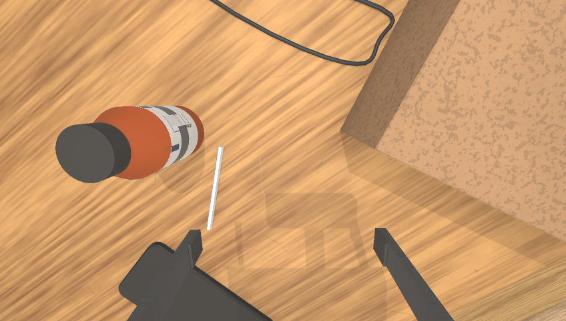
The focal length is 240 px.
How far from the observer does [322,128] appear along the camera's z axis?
21.7cm

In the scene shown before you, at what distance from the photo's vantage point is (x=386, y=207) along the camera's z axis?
23.1 cm

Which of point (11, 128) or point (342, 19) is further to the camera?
point (11, 128)

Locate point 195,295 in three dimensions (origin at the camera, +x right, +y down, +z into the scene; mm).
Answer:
(-90, 140, 252)

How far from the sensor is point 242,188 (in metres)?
0.233

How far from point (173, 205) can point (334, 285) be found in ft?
0.600

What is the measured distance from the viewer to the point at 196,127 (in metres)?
0.206

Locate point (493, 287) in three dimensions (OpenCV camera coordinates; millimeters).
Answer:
(213, 128, 246)

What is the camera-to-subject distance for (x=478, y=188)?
4.96 inches

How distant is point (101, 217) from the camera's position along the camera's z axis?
0.245 m

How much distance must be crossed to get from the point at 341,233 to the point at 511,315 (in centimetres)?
171.3

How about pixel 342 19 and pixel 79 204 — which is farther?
pixel 79 204

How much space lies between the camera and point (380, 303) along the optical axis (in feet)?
0.839

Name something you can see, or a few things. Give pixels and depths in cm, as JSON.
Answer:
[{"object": "phone", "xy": [192, 293], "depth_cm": 25.2}, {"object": "bottle", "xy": [129, 142], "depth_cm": 13.4}]

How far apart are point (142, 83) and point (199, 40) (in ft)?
0.210

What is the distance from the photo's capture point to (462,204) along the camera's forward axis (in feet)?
0.748

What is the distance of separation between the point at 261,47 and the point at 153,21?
0.092 m

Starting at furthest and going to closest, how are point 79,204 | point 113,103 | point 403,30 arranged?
point 79,204 → point 113,103 → point 403,30
